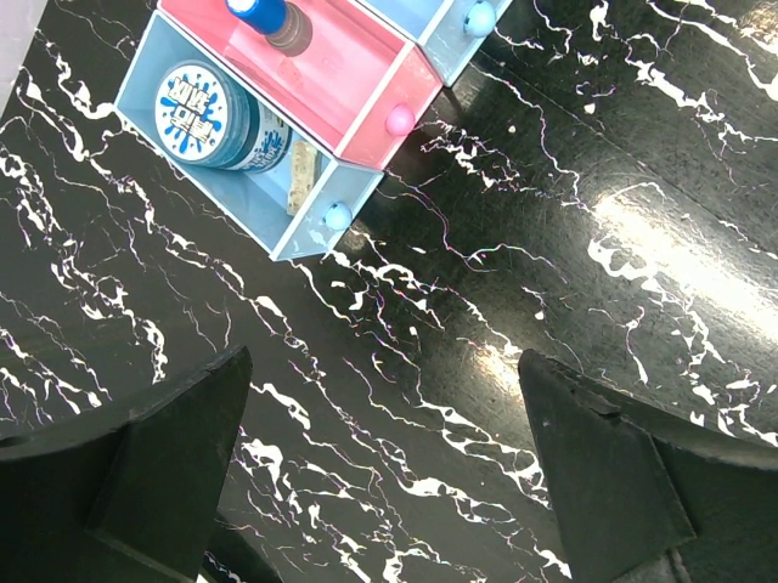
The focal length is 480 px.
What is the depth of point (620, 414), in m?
0.091
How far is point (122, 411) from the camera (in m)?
0.090
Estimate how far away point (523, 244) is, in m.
0.320
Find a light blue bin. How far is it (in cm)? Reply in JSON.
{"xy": [252, 199], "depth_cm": 34.4}
